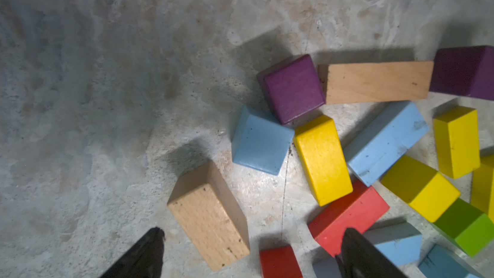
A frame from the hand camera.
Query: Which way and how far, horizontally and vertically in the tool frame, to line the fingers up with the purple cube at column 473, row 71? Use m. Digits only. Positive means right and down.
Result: (0.141, -0.057)
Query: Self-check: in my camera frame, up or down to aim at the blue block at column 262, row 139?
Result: up
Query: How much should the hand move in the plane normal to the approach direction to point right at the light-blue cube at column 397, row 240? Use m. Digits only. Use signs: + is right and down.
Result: (0.126, 0.076)
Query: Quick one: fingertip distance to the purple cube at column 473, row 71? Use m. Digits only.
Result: 0.165
